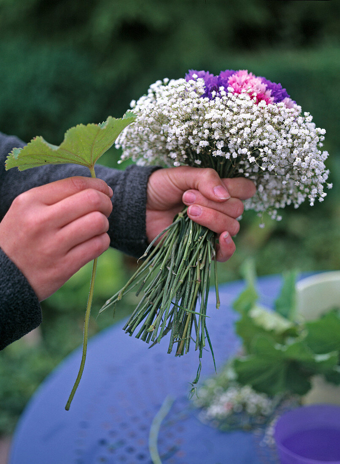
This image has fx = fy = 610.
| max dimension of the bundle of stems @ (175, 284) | 0.19 m |
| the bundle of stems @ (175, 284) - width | 0.09 m |
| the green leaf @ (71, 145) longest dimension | 0.12 m |
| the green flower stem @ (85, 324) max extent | 0.22 m |
